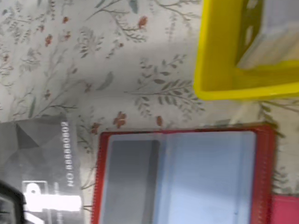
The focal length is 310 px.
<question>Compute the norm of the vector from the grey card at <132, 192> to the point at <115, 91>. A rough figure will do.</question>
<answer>11cm</answer>
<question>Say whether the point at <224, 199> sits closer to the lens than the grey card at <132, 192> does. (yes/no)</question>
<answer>yes</answer>
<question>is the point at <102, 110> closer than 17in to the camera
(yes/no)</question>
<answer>yes</answer>
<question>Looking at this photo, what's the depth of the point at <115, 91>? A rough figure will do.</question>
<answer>33cm</answer>
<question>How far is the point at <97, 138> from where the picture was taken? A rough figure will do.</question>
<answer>33cm</answer>
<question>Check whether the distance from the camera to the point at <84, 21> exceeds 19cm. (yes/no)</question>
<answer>yes</answer>
